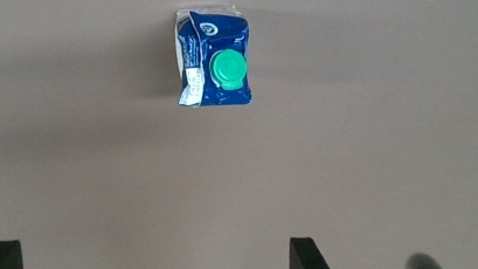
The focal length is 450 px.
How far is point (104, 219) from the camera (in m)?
0.649
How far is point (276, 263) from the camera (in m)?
0.660
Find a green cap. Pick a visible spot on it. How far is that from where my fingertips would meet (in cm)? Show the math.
Where the fingertips would meet: pixel (156, 246), depth ≈ 16.4 cm
Green cap: pixel (228, 67), depth ≈ 39.6 cm
Ahead = object depth - fingertip depth = 39.6 - 16.4 = 23.2 cm
Right of the fingertips ≈ 4.8 cm
Down from the fingertips ≈ -7.2 cm
Total distance = √(ahead² + right² + down²) = √(23.2² + 4.8² + (-7.2)²) = 24.8 cm
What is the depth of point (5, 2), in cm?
58.4
